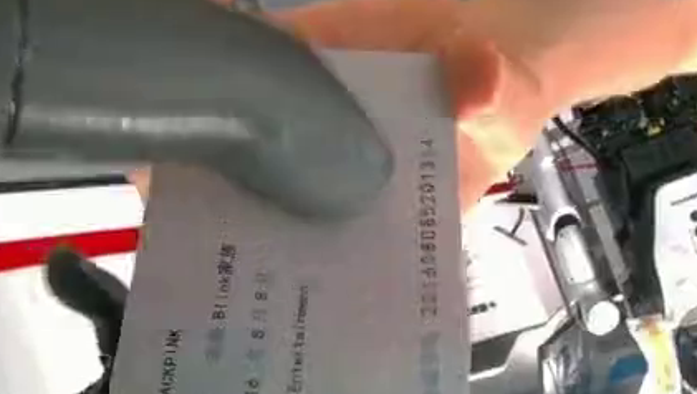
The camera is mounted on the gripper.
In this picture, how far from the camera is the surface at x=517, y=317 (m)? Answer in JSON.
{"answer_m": 4.991}
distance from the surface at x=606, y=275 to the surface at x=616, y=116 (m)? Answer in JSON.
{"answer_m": 0.426}
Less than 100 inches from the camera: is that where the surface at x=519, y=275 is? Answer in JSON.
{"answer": false}
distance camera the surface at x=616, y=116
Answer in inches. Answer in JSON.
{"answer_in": 73.5}
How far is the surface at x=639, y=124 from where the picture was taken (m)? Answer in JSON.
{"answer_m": 1.841}
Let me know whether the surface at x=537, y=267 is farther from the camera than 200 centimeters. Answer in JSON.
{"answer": true}
